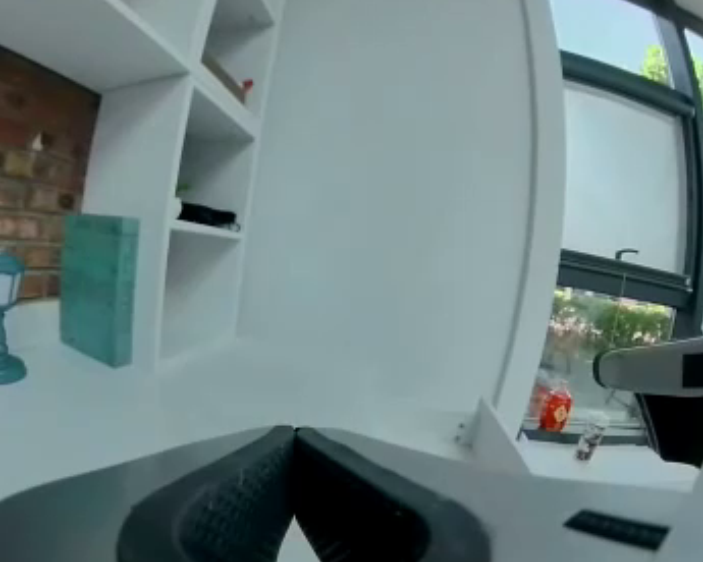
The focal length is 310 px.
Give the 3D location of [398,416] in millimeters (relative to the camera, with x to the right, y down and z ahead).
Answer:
(109, 295, 651)

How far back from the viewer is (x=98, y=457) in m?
0.217

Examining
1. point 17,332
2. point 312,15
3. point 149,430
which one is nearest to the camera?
point 149,430

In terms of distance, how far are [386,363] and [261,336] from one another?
0.351m

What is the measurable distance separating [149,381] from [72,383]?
117 mm

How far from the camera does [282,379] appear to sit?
534mm

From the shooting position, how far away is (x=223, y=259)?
684 millimetres

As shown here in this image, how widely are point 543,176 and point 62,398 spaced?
44.60 inches

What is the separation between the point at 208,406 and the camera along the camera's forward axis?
38.0 cm

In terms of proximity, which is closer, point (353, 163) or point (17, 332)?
point (17, 332)

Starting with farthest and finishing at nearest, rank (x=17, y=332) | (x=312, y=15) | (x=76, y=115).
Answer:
1. (x=312, y=15)
2. (x=76, y=115)
3. (x=17, y=332)

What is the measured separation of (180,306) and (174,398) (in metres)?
0.390

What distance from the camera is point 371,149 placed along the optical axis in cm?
79.4

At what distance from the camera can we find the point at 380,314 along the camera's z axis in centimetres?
82.2

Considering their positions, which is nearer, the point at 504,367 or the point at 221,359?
the point at 221,359

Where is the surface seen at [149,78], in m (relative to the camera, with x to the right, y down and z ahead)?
(-0.329, -0.353, 0.392)

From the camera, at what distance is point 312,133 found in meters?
0.789

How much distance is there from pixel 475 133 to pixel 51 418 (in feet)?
3.451

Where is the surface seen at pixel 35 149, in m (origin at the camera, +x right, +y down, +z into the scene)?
(-0.578, -0.254, 0.361)

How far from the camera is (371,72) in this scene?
0.778 meters

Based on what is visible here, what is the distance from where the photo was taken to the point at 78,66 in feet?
1.039

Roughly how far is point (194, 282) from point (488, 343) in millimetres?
794

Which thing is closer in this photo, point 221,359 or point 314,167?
point 221,359
